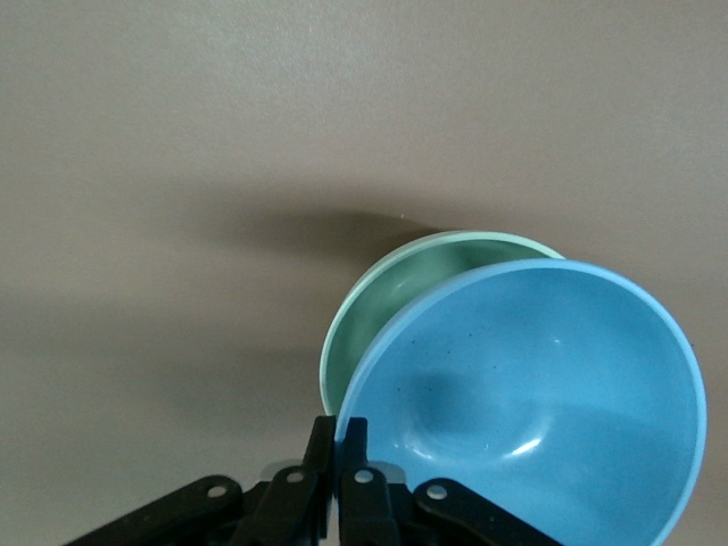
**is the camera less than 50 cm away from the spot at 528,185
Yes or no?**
Yes

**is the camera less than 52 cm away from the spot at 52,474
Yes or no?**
Yes

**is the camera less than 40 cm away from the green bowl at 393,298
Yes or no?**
Yes

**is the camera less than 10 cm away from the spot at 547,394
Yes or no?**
No

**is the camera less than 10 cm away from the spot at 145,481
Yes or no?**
No

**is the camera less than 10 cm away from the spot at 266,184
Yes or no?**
No

